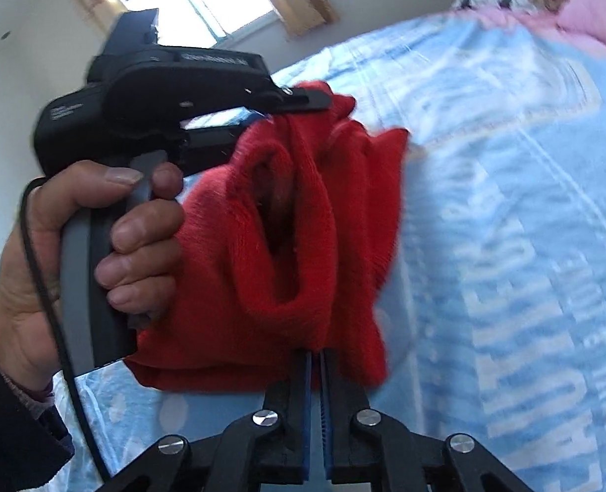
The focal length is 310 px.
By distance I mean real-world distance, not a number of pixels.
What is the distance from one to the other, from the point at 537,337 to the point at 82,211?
8.05 inches

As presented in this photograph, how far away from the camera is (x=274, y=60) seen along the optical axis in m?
1.852

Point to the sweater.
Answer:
[288, 243]

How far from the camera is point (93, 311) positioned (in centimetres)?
10.0

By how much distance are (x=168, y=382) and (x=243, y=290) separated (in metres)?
0.103

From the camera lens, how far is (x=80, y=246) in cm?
10.6

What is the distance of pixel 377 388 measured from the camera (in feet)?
0.380

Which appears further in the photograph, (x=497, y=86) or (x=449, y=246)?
(x=497, y=86)

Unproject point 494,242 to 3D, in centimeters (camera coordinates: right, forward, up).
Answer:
(9.8, 13.4, 0.4)

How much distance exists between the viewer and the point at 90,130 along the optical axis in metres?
0.097

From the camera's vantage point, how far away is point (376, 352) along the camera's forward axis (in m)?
0.116

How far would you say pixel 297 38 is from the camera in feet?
5.648

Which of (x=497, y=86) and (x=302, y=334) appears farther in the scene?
(x=497, y=86)

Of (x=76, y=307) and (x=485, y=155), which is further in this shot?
(x=485, y=155)

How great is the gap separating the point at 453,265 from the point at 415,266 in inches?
0.79

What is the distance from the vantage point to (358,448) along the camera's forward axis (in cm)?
6.4

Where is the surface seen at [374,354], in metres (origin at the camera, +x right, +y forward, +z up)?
(0.029, 0.116, -0.044)

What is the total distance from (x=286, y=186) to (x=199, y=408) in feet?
0.427
